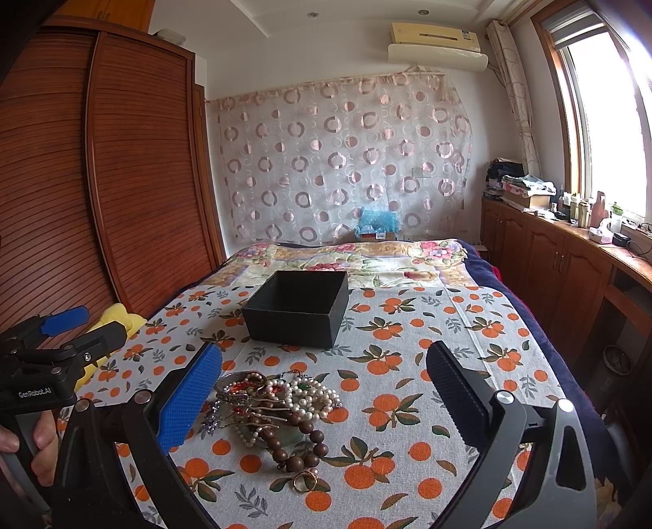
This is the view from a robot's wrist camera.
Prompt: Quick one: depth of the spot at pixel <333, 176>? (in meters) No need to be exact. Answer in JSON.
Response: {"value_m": 2.04}

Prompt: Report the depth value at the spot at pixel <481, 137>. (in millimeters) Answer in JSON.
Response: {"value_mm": 1634}

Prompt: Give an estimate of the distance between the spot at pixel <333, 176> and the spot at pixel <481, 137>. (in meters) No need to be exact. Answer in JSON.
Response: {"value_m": 1.41}

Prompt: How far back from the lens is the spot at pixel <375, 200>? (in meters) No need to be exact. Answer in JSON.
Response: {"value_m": 2.09}

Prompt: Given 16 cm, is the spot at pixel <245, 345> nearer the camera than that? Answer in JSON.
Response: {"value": false}

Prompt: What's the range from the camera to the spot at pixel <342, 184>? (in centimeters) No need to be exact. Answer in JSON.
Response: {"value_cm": 206}

